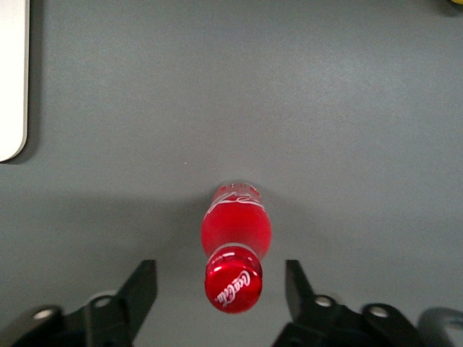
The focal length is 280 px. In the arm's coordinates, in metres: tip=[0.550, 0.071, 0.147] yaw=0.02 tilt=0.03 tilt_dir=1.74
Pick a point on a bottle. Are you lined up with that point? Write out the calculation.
Bottle: pixel (233, 239)
Spot straight below the gripper: (217, 269)
Error right in the image ~ 0.009 m
Error up in the image ~ 0.014 m
Image right, in the arm's axes = (cos(yaw), sin(yaw)) = (cos(0.02), sin(0.02)) = (1.000, 0.020)
Image up, in the arm's axes = (-sin(yaw), cos(yaw)) = (-0.020, 1.000)
Move = error right * image right + error up * image up = 0.009 * (1.000, 0.020) + 0.014 * (-0.020, 1.000) = (0.009, 0.014) m
Goal = tip + move = (0.550, 0.071) + (0.009, 0.014) = (0.559, 0.085) m
Length of the move = sqrt(0.009**2 + 0.014**2) = 0.017 m
Lined up (within 0.02 m)? 0.017 < 0.02, so yes
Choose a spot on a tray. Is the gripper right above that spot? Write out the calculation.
Tray: pixel (11, 80)
Spot straight below the gripper: (217, 269)
Error right in the image ~ -0.227 m
Error up in the image ~ 0.145 m
Image right, in the arm's axes = (cos(yaw), sin(yaw)) = (cos(0.02), sin(0.02)) = (1.000, 0.020)
Image up, in the arm's axes = (-sin(yaw), cos(yaw)) = (-0.020, 1.000)
Move = error right * image right + error up * image up = -0.227 * (1.000, 0.020) + 0.145 * (-0.020, 1.000) = (-0.230, 0.140) m
Goal = tip + move = (0.550, 0.071) + (-0.230, 0.140) = (0.320, 0.211) m
Length of the move = sqrt((-0.230)**2 + 0.140**2) = 0.269 m
Lined up (within 0.02 m)? 0.269 >= 0.02, so no
